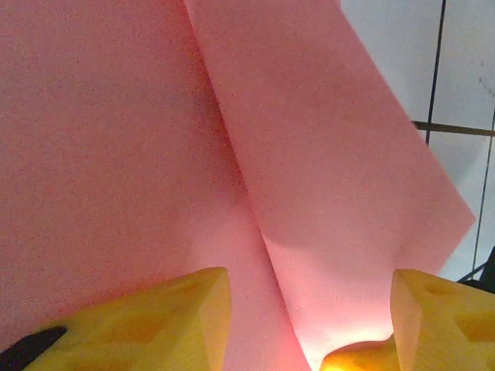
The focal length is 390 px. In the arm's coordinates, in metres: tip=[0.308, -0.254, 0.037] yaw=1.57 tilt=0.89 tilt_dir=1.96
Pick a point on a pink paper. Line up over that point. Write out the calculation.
Pink paper: at (313, 205)
Where the gripper would land: (239, 255)
Offset right in the picture: about 0.012 m
Offset up in the picture: about 0.016 m
Picture right, in the arm's axes = (cos(yaw), sin(yaw)) = (cos(1.57), sin(1.57)) = (0.001, 1.000)
Picture up, in the arm's axes = (-sin(yaw), cos(yaw)) = (-1.000, 0.001)
Move = offset right * picture right + offset up * picture up = 0.012 * (0.001, 1.000) + 0.016 * (-1.000, 0.001) = (-0.016, 0.012) m
Goal = tip + move = (0.308, -0.254) + (-0.016, 0.012) = (0.292, -0.242) m
Length of the move = sqrt((-0.016)^2 + 0.012^2) = 0.02000 m
Lined up to begin with (within 0.02 m)? 0.02000 >= 0.02, so no
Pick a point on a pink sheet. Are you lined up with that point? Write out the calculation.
Pink sheet: at (132, 185)
Where the gripper would land: (239, 255)
Offset right in the picture: about -0.029 m
Offset up in the picture: about 0.027 m
Picture right, in the arm's axes = (cos(yaw), sin(yaw)) = (cos(1.57), sin(1.57)) = (0.001, 1.000)
Picture up, in the arm's axes = (-sin(yaw), cos(yaw)) = (-1.000, 0.001)
Move = offset right * picture right + offset up * picture up = -0.029 * (0.001, 1.000) + 0.027 * (-1.000, 0.001) = (-0.027, -0.029) m
Goal = tip + move = (0.308, -0.254) + (-0.027, -0.029) = (0.281, -0.283) m
Length of the move = sqrt((-0.027)^2 + (-0.029)^2) = 0.040 m
Lined up (within 0.02 m)? 0.040 >= 0.02, so no
